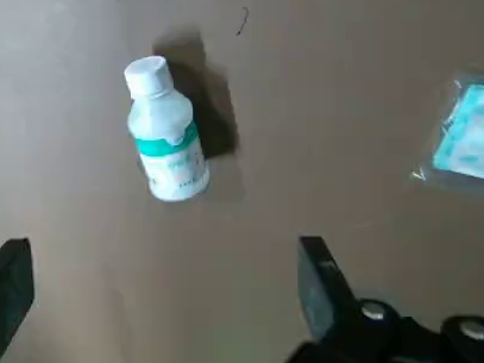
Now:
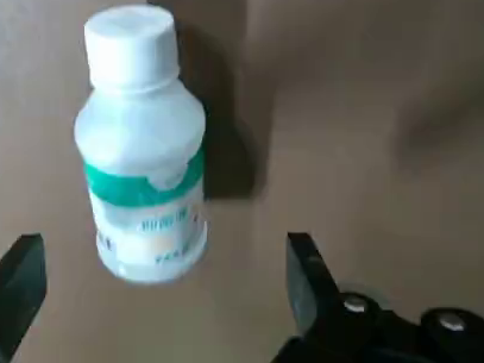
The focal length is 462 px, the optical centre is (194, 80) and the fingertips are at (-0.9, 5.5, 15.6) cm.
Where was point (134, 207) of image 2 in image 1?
[162, 156]
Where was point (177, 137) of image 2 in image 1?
[177, 117]
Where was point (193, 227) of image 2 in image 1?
[197, 167]
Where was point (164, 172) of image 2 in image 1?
[173, 135]
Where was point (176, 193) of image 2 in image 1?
[182, 146]
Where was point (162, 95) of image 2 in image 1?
[166, 97]
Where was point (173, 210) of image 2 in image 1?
[182, 156]
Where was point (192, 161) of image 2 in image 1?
[187, 128]
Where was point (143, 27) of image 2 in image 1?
[151, 66]
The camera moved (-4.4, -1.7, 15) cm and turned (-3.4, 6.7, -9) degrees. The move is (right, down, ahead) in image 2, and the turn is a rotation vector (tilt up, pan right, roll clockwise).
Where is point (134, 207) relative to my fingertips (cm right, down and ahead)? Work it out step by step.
In image 1: (162, 156)
Lens distortion: small
Corrected for the turn = (162, 156) rotated by (3.4, -6.7, 9) degrees = (98, 119)
Shift in y = 119 - 207 = -88 px
Pixels from centre = 119 - 80 = 39 px
Depth = (focal length × move down - pixels from centre × move ahead) / shift = (462 × (-1.7) - 39 × 15) / (-88) = (-785.4 - 585) / (-88) = -1370.4 / (-88) = 15.6 cm
Right of the camera = (x - centre x) × depth / focal length = (134 - 194) × 15.6 / 462 = -2.0 cm
Down from the camera = (y - centre y) × depth / focal length = (207 - 80) × 15.6 / 462 = 4.3 cm
From the fingertips = (right, down, depth) - fingertips = (-2.0, 4.3, 15.6) - (-0.9, 5.5, 15.6) = (-1.1, -1.2, 0.0) cm
Is that point where the fingertips would close? maybe
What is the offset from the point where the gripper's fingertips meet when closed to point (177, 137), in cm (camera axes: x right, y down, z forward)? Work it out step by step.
In image 1: (177, 117)
Lens distortion: small
Corrected for the turn = (177, 117) rotated by (3.4, -6.7, 9) degrees = (119, 82)
Shift in x = 119 - 177 = -58 px
Pixels from centre = 119 - 194 = -75 px
Depth = (focal length × move right - pixels from centre × move ahead) / shift = (462 × (-4.4) - (-75) × 15) / (-58) = (-2032.8 - (-1125)) / (-58) = -907.8 / (-58) = 15.7 cm
Right of the camera = (x - centre x) × depth / focal length = (177 - 194) × 15.7 / 462 = -0.6 cm
Down from the camera = (y - centre y) × depth / focal length = (137 - 80) × 15.7 / 462 = 1.9 cm
From the fingertips = (right, down, depth) - fingertips = (-0.6, 1.9, 15.7) - (-0.9, 5.5, 15.6) = (0.3, -3.6, 0.1) cm
Is that point where the fingertips would close? no
